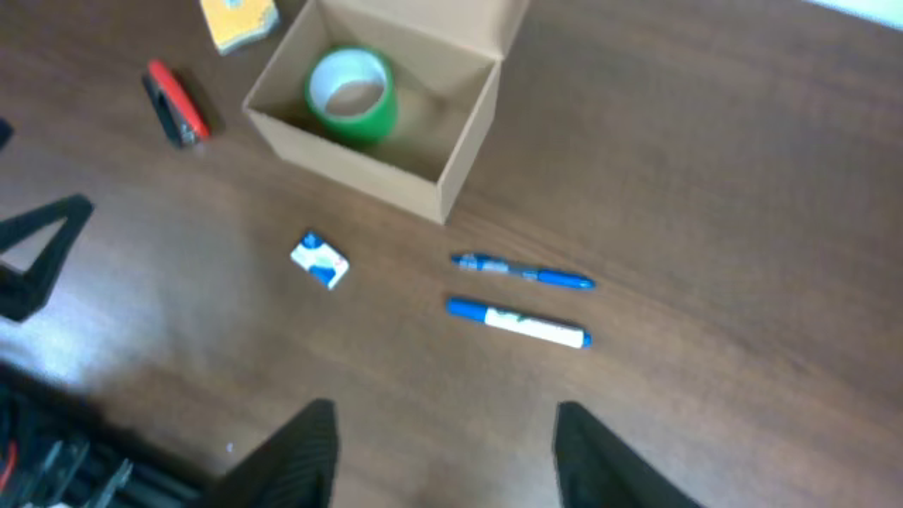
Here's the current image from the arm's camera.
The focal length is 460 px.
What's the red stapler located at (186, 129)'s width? 3.9 cm
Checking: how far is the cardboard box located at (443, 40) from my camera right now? 41.3 cm
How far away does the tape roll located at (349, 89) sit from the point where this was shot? 51.0 cm
